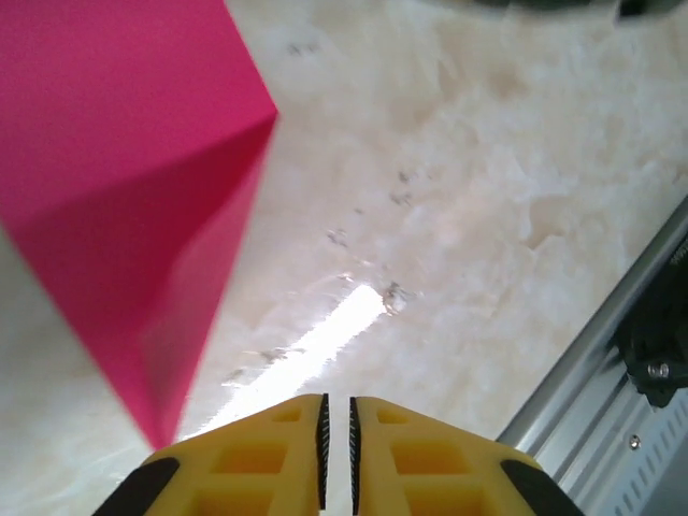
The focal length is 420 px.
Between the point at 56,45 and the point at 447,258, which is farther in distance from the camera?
the point at 447,258

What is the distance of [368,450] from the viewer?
2.63 inches

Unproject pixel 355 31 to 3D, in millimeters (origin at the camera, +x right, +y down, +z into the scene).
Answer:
(8, -100, 183)

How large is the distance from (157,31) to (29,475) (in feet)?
0.505

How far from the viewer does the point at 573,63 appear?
0.249m

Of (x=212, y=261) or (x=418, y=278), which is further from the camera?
(x=418, y=278)

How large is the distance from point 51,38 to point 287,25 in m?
0.083

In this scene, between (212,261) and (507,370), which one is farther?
(507,370)

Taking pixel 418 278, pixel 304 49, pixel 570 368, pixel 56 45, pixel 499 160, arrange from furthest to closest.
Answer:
pixel 570 368 → pixel 499 160 → pixel 418 278 → pixel 304 49 → pixel 56 45

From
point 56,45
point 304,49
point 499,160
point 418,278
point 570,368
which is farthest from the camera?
point 570,368

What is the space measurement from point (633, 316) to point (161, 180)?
0.978ft

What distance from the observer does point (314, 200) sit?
0.176m

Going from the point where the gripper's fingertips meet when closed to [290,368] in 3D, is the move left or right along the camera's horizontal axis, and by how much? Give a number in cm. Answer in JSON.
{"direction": "left", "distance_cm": 2.0}

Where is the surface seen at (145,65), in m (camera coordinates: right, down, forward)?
(-0.067, -0.068, 0.146)

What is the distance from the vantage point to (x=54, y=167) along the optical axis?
134 mm

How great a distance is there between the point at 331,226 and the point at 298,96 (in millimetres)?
55

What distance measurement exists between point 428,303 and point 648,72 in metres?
0.240

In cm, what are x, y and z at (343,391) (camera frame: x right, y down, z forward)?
(0.3, 5.7, 18.5)

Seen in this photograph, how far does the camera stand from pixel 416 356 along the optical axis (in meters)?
0.202

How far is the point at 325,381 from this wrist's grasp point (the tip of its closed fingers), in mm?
89

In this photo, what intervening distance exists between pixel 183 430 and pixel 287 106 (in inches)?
5.14

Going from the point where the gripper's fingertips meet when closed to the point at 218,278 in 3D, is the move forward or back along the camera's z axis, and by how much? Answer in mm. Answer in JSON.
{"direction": "forward", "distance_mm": 65}

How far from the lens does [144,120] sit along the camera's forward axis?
0.146 meters

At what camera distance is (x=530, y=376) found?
0.240 meters

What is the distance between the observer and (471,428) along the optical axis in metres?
0.220

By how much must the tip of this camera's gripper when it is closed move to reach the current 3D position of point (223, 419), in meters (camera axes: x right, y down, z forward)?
(-0.044, 0.026, 0.067)

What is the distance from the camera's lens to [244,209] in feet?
0.535
